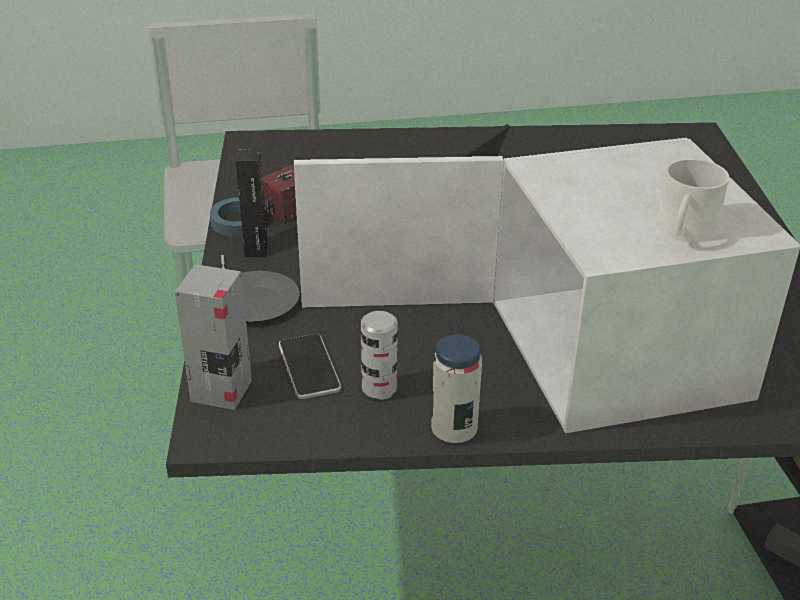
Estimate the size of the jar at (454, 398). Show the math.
Real span ≈ 16.0 cm
Endpoints: (452, 442), (459, 334)
Apparent span = √((459 - 452)² + (442 - 334)²) = 108 px
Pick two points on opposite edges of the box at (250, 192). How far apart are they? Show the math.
Real span ≈ 20.0 cm
Endpoints: (247, 149), (256, 256)
Apparent span = √((256 - 247)² + (256 - 149)²) = 107 px
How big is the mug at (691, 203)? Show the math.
Real span ≈ 11.7 cm
Endpoints: (684, 240), (700, 160)
Apparent span = √((700 - 684)² + (240 - 160)²) = 82 px
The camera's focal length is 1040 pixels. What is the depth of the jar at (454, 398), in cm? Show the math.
Distance = focal length × real span / apparent span = 1040 × 16.0 / 108 = 154.1 cm
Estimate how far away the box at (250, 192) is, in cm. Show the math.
Distance = focal length × real span / apparent span = 1040 × 20.0 / 107 = 194.4 cm
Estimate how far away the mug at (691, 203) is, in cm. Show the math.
Distance = focal length × real span / apparent span = 1040 × 11.7 / 82 = 148.4 cm
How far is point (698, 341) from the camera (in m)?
1.463
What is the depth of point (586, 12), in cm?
396.0
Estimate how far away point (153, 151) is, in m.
3.836
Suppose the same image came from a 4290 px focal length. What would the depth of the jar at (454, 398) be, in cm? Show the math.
Distance = focal length × real span / apparent span = 4290 × 16.0 / 108 = 635.6 cm
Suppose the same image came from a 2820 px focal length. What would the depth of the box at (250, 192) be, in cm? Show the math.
Distance = focal length × real span / apparent span = 2820 × 20.0 / 107 = 527.1 cm
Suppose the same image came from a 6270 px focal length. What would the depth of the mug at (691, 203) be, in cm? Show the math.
Distance = focal length × real span / apparent span = 6270 × 11.7 / 82 = 894.6 cm
